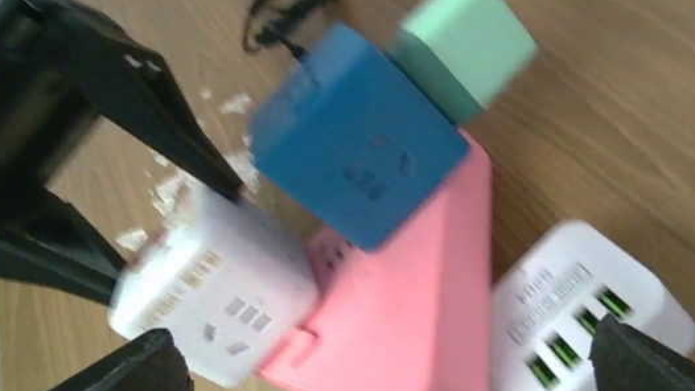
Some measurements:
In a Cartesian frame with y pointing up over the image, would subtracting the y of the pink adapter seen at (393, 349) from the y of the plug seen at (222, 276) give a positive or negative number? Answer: positive
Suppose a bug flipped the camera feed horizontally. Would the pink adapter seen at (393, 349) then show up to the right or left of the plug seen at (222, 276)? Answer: left
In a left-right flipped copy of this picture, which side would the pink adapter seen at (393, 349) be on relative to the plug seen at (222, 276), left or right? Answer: left
